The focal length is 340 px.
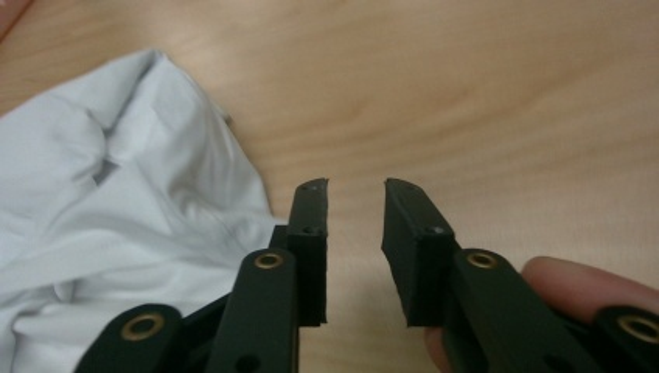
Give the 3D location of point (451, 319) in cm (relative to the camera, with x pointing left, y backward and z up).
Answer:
(-2.6, -7.2, -2.8)

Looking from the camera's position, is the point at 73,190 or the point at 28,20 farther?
the point at 28,20

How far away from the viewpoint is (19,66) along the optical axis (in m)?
0.331

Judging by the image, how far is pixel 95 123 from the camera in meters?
0.232

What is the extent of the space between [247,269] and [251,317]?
0.014 metres

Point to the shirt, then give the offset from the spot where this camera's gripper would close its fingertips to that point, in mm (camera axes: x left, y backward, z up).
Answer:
(117, 202), offset (123, -69, -2)

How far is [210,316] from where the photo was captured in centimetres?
6.6

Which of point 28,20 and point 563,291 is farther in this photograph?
point 28,20

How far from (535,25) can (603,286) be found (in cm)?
15.6

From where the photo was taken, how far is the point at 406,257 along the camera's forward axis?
8.0 cm

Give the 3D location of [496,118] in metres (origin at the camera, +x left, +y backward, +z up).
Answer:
(-0.076, -0.152, 0.030)

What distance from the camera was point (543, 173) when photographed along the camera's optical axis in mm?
134

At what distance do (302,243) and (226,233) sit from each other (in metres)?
0.098

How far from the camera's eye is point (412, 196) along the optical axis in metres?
0.090

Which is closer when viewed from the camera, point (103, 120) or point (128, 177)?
point (128, 177)

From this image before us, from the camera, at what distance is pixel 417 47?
0.188 meters

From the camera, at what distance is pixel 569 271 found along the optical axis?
0.222ft

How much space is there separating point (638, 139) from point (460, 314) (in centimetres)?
11.9
